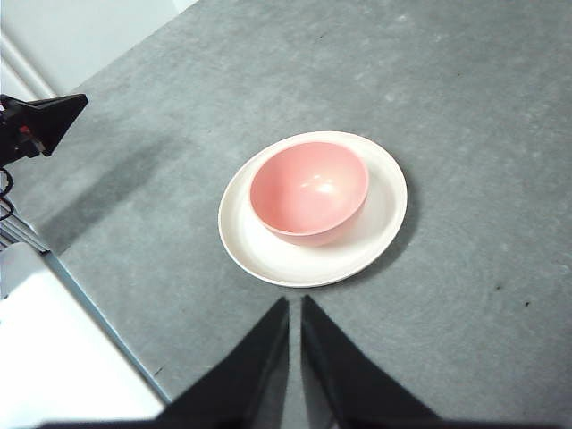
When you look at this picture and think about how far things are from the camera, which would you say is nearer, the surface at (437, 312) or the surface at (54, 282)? I'd say the surface at (437, 312).
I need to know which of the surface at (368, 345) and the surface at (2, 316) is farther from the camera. the surface at (2, 316)
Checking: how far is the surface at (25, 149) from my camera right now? About 45.2cm.
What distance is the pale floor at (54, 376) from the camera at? I'd estimate 39.9cm.
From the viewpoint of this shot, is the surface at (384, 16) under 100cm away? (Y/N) Y.
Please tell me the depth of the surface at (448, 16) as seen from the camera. Its depth is about 59.7cm.
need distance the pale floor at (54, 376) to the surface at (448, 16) Around 67.8cm.
